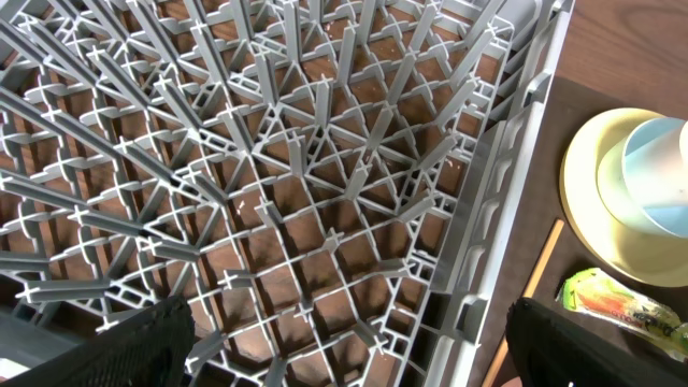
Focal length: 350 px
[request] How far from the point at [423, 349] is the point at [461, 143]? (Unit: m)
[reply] 0.202
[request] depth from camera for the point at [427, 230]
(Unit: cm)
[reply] 33.5
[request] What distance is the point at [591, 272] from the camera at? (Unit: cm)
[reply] 33.1
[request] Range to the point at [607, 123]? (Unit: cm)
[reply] 37.5
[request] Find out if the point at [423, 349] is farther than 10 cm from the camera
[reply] yep
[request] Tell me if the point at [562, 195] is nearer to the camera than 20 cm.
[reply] nope
